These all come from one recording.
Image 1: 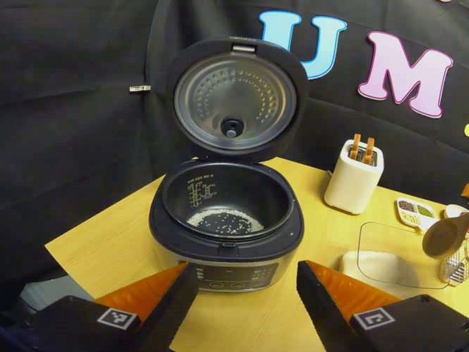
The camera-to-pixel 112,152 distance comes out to 88.8 cm.
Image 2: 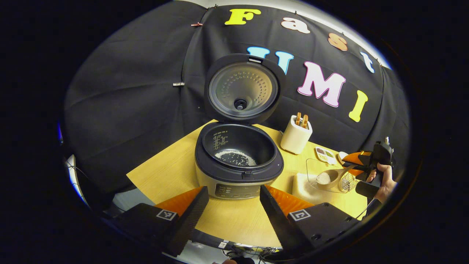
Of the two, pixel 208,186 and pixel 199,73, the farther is pixel 199,73.
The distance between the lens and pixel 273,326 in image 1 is 26.9 cm.
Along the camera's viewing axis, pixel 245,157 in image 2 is 39.2 cm out.
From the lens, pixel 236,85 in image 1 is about 32.9 cm away.
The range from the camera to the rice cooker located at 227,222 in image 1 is 41.6 cm.
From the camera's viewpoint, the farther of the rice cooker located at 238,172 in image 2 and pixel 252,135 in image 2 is pixel 252,135 in image 2.
